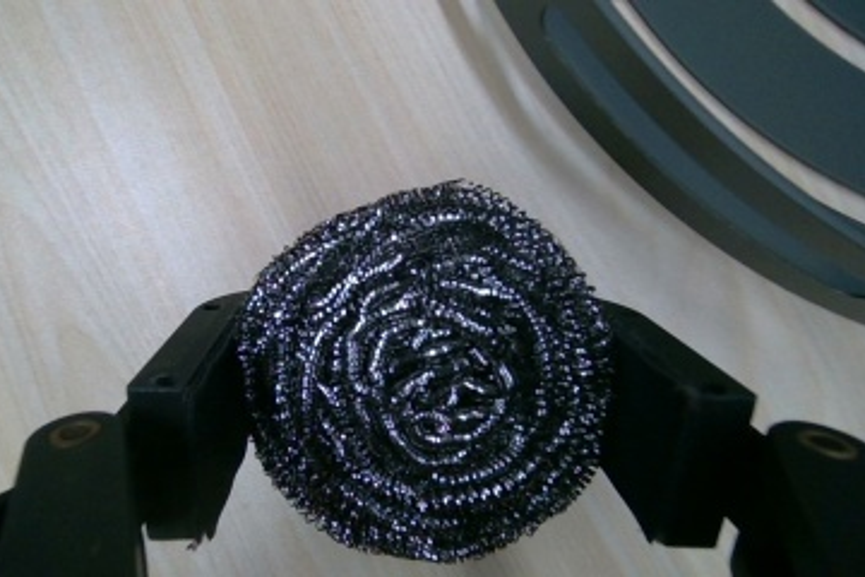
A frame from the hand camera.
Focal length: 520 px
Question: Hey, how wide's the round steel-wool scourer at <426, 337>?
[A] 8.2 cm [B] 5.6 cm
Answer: [B]

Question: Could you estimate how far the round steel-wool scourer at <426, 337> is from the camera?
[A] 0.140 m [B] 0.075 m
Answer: [B]

